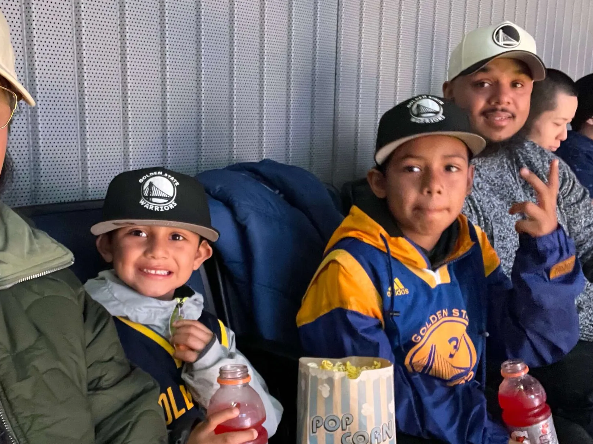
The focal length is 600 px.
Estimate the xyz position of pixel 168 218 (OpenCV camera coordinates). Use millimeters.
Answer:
(-310, -8, 1441)

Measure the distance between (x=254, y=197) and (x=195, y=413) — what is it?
2.47 ft

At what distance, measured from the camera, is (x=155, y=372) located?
1.37 m

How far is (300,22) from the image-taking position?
271 cm

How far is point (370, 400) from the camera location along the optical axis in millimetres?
1304

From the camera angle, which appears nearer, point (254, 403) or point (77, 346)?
point (77, 346)

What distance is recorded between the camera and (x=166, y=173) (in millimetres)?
1509

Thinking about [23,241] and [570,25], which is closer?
[23,241]

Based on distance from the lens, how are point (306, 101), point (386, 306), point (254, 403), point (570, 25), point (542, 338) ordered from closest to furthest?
point (254, 403), point (386, 306), point (542, 338), point (306, 101), point (570, 25)

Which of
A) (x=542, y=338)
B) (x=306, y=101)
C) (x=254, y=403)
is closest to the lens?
(x=254, y=403)

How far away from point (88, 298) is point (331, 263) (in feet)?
2.21

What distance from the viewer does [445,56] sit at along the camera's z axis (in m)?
3.76

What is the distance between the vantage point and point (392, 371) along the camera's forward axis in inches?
52.2

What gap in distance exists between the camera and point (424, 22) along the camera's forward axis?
354 cm

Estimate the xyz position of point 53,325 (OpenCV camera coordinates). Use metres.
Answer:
(-0.42, 0.18, 1.02)

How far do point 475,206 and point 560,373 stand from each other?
618mm

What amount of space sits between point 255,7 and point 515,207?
4.42ft

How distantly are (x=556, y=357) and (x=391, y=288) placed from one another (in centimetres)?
74

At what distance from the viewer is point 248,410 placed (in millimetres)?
1228

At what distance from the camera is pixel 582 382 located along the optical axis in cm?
201

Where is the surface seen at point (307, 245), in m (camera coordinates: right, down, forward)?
(0.03, 0.08, 1.98)

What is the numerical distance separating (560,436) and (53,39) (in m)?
1.87

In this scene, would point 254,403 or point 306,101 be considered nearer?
point 254,403
